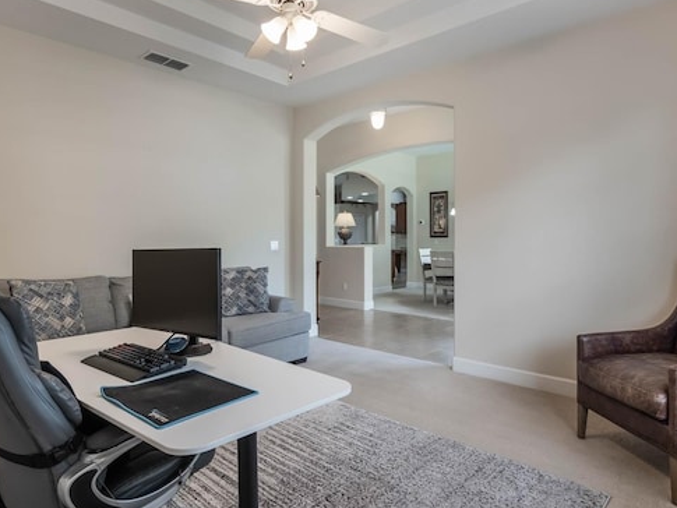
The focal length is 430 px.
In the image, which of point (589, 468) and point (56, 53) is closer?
point (589, 468)

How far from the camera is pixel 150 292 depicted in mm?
2119

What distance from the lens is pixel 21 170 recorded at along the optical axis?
136 inches

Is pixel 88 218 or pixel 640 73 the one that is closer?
pixel 640 73

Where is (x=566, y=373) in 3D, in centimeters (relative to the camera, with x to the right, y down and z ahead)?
(177, 92, 328)

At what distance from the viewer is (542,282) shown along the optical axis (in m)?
3.38

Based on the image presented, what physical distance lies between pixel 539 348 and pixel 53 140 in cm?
427

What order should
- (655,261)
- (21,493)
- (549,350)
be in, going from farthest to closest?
(549,350), (655,261), (21,493)

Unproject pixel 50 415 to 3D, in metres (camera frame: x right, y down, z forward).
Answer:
(-0.77, 0.43, 1.23)

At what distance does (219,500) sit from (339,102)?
4.05 metres

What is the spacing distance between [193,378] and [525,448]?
1960 mm

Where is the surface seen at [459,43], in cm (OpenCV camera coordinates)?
(100, -173, 343)

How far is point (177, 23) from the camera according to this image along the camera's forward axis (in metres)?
3.49

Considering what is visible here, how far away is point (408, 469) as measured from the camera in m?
2.31

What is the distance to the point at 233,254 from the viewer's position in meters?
4.85

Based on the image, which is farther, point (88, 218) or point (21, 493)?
point (88, 218)

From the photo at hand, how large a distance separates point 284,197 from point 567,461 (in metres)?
4.01

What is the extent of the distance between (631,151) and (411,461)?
8.38 feet

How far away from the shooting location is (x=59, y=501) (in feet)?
4.16

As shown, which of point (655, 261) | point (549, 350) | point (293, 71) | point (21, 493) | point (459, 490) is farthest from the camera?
point (293, 71)

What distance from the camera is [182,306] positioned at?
6.47ft

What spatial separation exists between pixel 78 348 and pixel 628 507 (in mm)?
2702

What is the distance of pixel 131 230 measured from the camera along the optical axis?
160 inches
